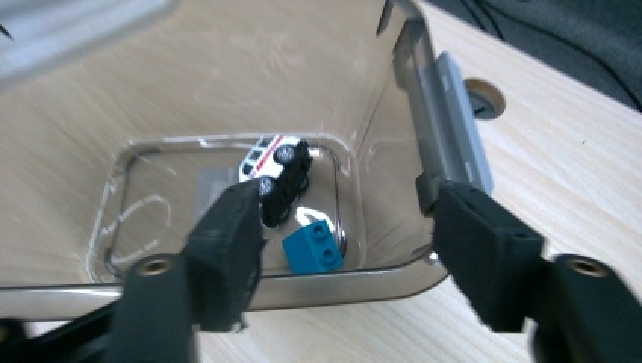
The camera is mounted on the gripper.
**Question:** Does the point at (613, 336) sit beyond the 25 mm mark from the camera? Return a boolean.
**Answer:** true

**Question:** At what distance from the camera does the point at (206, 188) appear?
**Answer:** 257 mm

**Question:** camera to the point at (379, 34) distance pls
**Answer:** 186 mm

